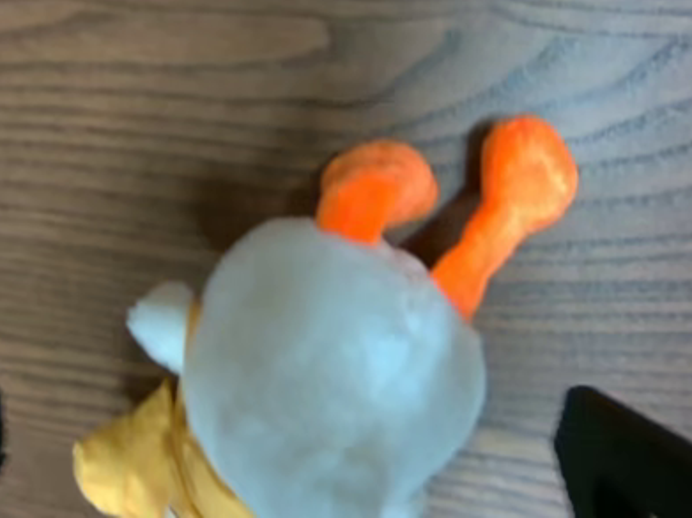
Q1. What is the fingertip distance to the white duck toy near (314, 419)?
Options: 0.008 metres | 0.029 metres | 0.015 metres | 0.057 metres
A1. 0.029 metres

